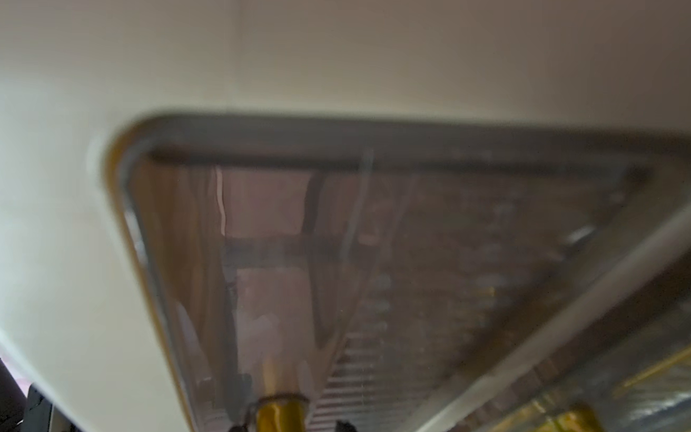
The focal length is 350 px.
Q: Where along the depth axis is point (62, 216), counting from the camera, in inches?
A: 1.5 in.
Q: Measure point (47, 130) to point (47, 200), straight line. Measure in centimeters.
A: 0.8 cm.
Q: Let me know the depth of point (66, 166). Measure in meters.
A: 0.036 m.
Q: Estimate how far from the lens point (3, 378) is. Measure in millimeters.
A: 201 mm.
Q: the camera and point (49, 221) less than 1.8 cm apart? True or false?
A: False.
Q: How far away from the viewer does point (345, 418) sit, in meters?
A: 0.102 m.
